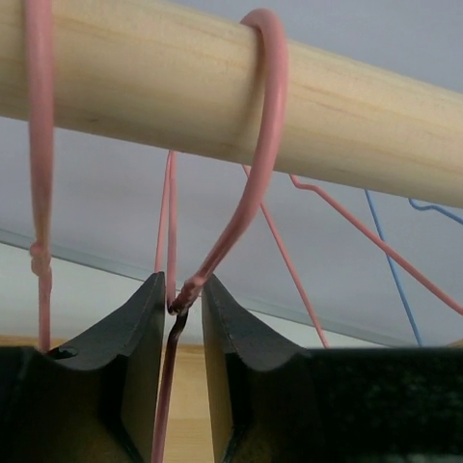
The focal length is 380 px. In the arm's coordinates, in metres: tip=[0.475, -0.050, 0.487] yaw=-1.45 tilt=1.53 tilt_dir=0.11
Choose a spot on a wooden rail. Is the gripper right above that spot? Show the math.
Wooden rail: at (165, 68)
Going straight down, the gripper lands at: (182, 281)
Offset right in the picture ≈ -0.029 m
Offset up in the picture ≈ -0.014 m (measured in the arm's xy plane; from this camera angle, the point appears above the landing spot)
Picture right, in the arm's axes = (cos(yaw), sin(yaw)) = (cos(-1.45), sin(-1.45)) = (0.121, -0.993)
Picture up, in the arm's axes = (-sin(yaw), cos(yaw)) = (0.993, 0.121)
Move = offset right · picture right + offset up · picture up = -0.029 · (0.121, -0.993) + (-0.014) · (0.993, 0.121) = (-0.017, 0.027) m
Goal = tip + move = (0.475, -0.050) + (-0.017, 0.027) = (0.458, -0.023) m
Distance to move = √((-0.017)² + 0.027²) = 0.032 m
Lined up (within 0.02 m)? 0.032 ≥ 0.02, so no
